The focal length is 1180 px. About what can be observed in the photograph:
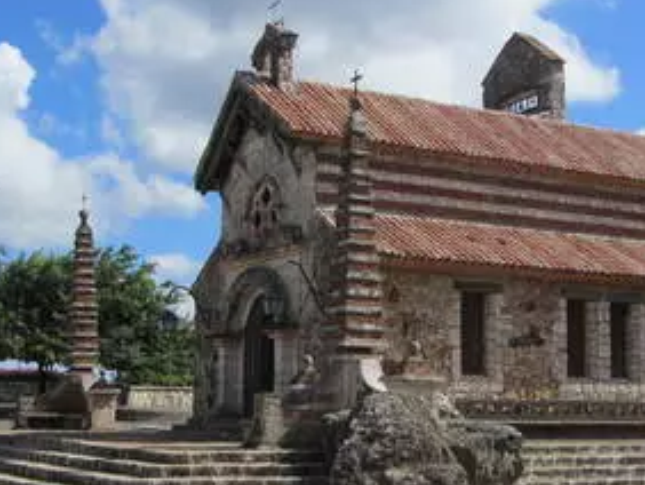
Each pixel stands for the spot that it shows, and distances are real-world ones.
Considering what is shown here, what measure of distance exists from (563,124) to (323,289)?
33.6 feet

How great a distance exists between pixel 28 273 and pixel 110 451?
29325 millimetres

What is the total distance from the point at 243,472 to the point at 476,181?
35.5ft

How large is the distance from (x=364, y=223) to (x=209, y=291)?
8486mm

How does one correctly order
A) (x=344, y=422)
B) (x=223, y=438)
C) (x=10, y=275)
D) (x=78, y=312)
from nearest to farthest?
(x=344, y=422) → (x=223, y=438) → (x=78, y=312) → (x=10, y=275)

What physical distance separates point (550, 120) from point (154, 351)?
77.4 ft

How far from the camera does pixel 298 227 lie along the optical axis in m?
23.5

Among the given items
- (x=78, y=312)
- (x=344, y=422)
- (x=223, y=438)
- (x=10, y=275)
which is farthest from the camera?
(x=10, y=275)

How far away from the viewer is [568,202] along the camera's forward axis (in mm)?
26636

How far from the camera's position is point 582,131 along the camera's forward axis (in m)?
29.6

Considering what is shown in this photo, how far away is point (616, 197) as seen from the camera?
2730 cm

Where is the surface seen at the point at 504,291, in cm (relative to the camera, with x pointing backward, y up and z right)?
(-2368, -100, 369)

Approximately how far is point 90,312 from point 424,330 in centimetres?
955

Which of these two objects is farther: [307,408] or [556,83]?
[556,83]

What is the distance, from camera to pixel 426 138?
2533 cm

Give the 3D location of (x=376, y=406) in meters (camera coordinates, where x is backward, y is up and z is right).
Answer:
(-16.41, -2.30, 0.76)

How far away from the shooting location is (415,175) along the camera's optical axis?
2503 cm

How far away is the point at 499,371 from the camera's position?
23.4 m

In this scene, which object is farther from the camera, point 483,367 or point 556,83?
point 556,83

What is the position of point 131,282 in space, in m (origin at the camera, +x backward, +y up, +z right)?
(-47.84, -1.63, -7.70)

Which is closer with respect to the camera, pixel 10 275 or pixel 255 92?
pixel 255 92

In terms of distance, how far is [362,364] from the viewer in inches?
715

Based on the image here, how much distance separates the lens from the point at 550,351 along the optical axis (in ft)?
78.9
